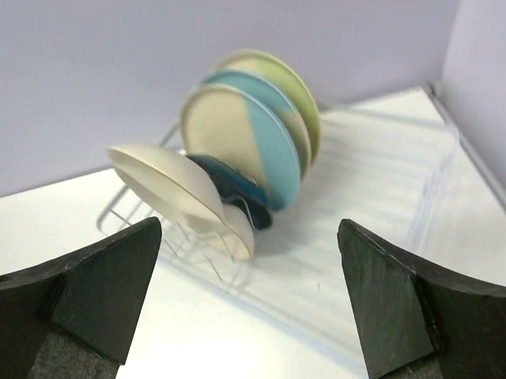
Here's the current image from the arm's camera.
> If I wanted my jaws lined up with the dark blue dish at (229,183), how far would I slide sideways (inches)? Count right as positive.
-1.4
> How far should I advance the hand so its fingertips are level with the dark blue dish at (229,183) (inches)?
7.5
